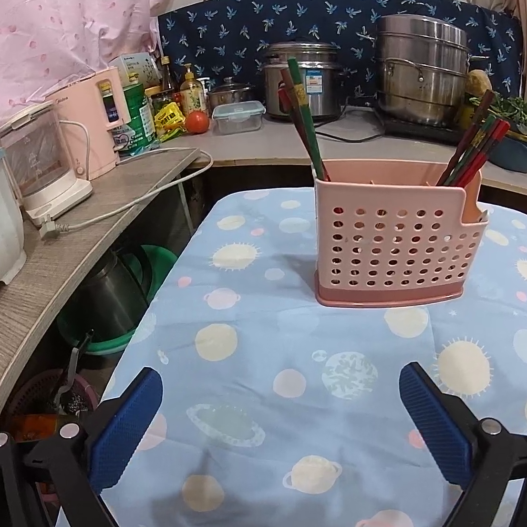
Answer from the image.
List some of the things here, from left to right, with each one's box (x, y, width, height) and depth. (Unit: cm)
1. pink electric kettle: [45, 67, 85, 113]; 43.6 cm
2. yellow sauce bottle: [180, 64, 28, 53]; 83.2 cm
3. red tomato: [185, 110, 24, 24]; 77.2 cm
4. clear plastic container: [212, 101, 54, 33]; 71.3 cm
5. chopstick: [287, 57, 42, 123]; 19.1 cm
6. pink plastic basket: [315, 160, 172, 147]; 25.7 cm
7. stainless steel steamer pot: [376, 15, 93, 112]; 52.4 cm
8. chopstick: [437, 90, 59, 96]; 18.3 cm
9. chopstick: [454, 120, 56, 68]; 16.9 cm

